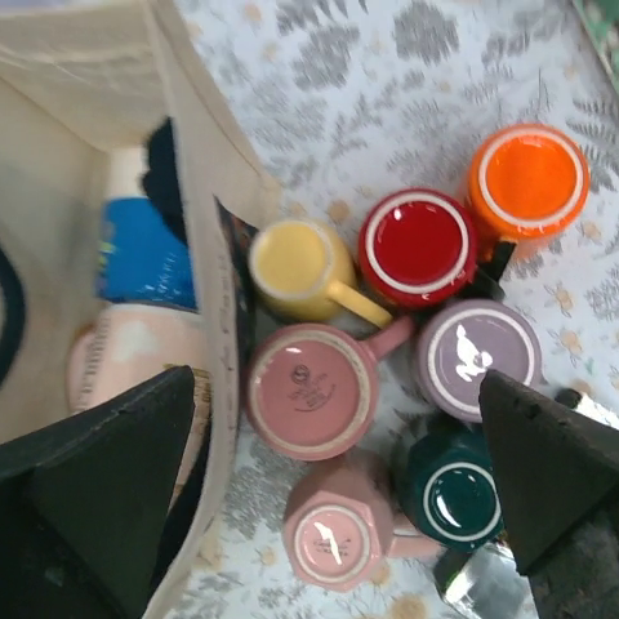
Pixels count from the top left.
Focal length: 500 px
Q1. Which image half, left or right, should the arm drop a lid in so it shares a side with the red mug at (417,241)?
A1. Right

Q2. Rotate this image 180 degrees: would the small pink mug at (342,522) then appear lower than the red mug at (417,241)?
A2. No

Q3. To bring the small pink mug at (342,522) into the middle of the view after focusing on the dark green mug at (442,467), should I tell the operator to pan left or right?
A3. Left

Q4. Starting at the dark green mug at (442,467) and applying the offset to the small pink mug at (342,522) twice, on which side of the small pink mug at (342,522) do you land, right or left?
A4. Left

